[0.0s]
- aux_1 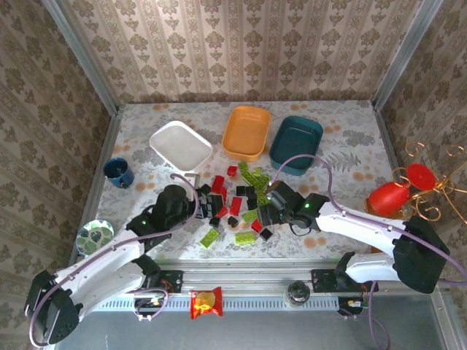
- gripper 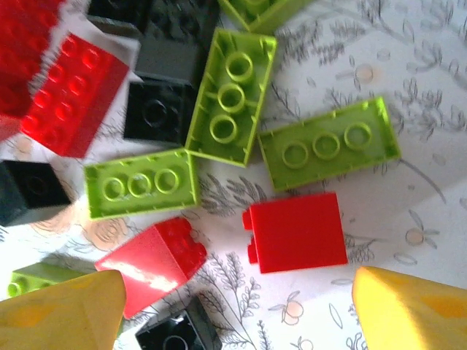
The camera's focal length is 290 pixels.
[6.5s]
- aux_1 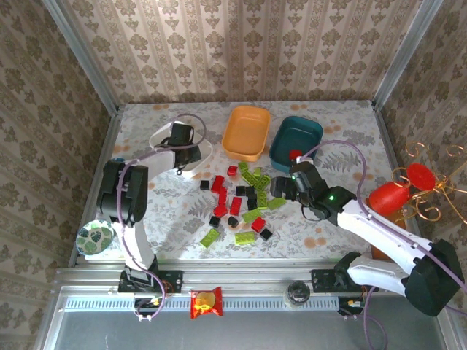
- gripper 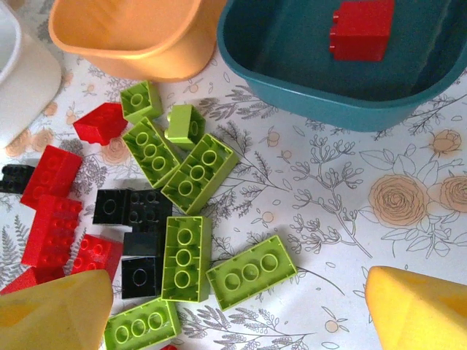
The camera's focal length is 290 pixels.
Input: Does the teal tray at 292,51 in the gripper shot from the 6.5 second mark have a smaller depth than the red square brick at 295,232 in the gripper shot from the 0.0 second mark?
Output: No
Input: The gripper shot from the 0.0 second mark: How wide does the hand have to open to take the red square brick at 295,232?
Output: 39 mm
